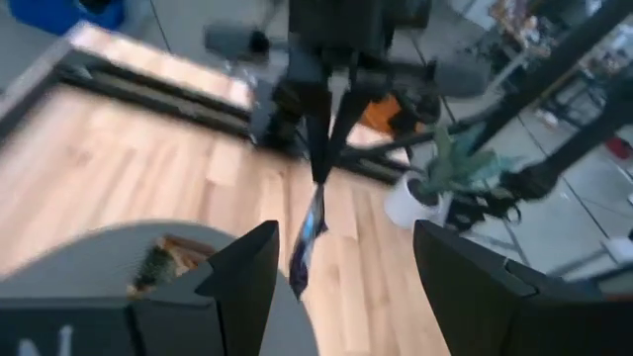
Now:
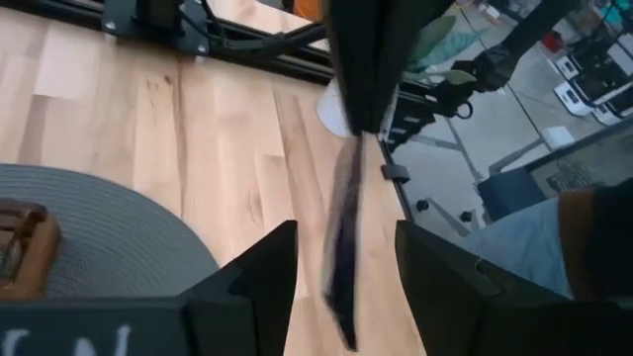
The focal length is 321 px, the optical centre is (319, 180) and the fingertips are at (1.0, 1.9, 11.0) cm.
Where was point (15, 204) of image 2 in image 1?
[205, 246]
